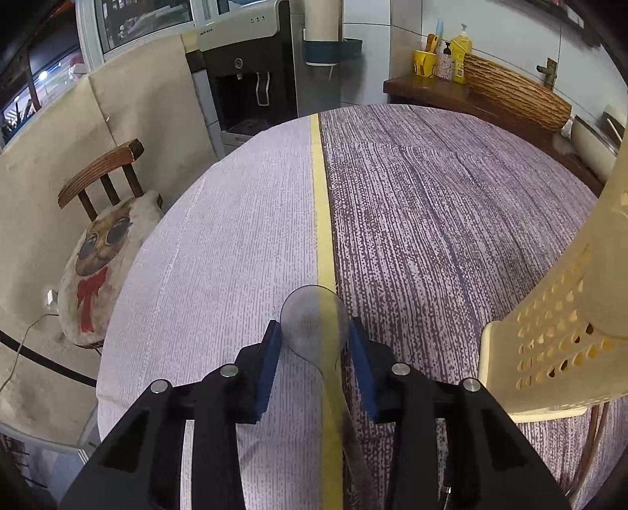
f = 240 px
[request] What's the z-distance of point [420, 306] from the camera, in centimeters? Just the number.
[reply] 13.1
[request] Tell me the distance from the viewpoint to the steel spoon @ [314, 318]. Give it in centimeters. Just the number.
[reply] 12.9
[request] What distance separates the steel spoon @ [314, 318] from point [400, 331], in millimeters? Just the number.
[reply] 49
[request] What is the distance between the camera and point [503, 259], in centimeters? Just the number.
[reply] 14.5
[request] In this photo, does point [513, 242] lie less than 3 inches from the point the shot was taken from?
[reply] Nope
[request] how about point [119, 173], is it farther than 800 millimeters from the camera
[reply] Nope
